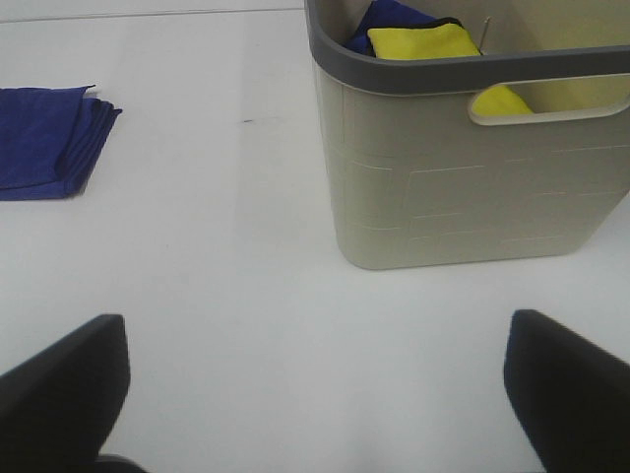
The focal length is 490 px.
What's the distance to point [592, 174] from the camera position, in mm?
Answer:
~325 millimetres
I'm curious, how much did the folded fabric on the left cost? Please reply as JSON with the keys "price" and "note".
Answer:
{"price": null, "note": "The photo doesn't show what the fabric cost, so I can't tell."}
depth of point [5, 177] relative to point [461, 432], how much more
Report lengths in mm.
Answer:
~148 millimetres
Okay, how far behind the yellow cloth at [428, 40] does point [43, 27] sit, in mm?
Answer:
~193 millimetres
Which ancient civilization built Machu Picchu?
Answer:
The Inca
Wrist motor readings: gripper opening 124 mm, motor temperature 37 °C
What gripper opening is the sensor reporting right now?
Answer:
124 mm
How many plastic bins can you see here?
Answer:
There is one plastic bin in view.
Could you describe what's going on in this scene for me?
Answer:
A folded navy blue cloth lies on a white surface at the left, and a beige bin with a grey rim stands at the upper right. Yellow and dark blue fabric can be seen inside the bin. Dark gripper parts show at the lower corners of the view.
